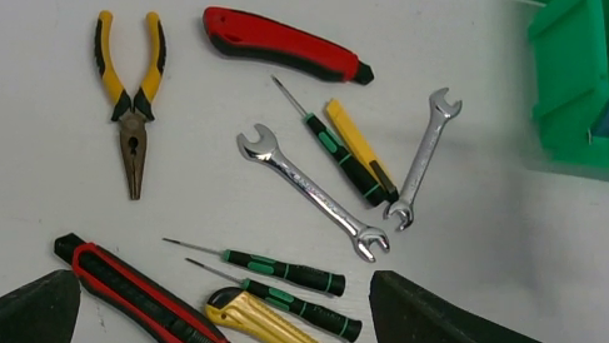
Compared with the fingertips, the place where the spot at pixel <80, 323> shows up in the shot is lower.
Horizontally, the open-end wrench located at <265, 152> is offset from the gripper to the right.
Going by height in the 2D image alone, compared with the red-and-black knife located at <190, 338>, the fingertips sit higher.
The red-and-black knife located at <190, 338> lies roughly 212 millimetres from the fingertips.
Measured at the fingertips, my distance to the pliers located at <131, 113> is 274 millimetres.
